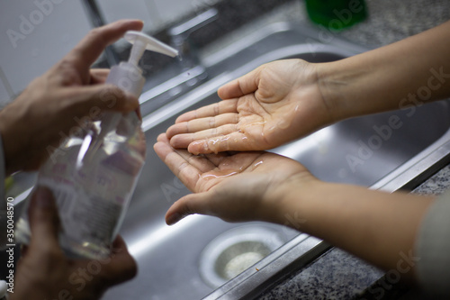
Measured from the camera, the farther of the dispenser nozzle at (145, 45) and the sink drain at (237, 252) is the sink drain.
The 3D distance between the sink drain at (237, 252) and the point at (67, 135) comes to 0.299 m.
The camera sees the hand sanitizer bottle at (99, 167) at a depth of 0.500 m.
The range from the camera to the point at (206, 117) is 0.705 m.
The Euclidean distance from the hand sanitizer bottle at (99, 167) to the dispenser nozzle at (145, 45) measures 0.116 m.
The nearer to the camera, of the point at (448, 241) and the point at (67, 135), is the point at (448, 241).
